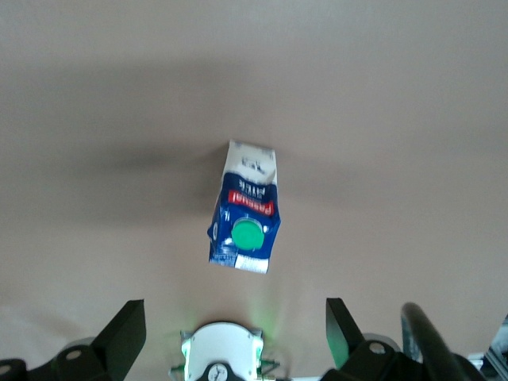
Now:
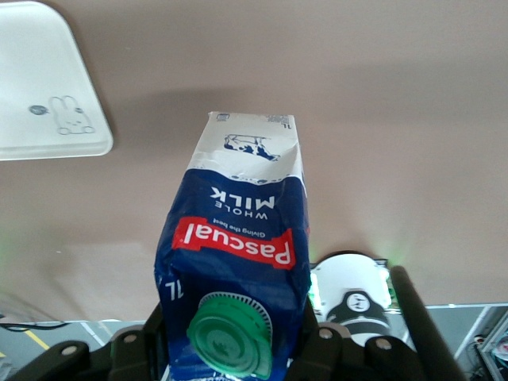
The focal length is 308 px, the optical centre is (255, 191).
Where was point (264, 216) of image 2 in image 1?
moved
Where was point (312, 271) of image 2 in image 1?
[188, 339]
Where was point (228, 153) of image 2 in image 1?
moved
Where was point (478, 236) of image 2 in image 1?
hidden
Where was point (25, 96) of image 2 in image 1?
out of view
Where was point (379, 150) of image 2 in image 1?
hidden
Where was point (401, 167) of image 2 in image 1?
hidden
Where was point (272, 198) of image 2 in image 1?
moved
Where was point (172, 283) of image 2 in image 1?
moved
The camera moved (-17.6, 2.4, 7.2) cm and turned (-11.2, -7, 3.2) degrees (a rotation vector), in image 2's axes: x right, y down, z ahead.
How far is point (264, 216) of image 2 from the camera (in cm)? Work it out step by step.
Match in image 1: it moved, so can't triangulate
Depth ≈ 15.1 cm
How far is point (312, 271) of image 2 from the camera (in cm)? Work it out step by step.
Match in image 1: (188, 339)
Lens distortion: small
With the camera's turn undone = (188, 339) rotated by (11.2, 7, -3.2) degrees = (236, 271)
Shift in x = 236 - 312 = -76 px
Pixels from centre = 236 - 255 = -19 px
Depth = (focal length · move right - pixels from centre · move ahead) / shift = (308 · (-17.6) - (-19) · 7.2) / (-76) = (-5420.8 - (-136.8)) / (-76) = -5284 / (-76) = 69.5 cm
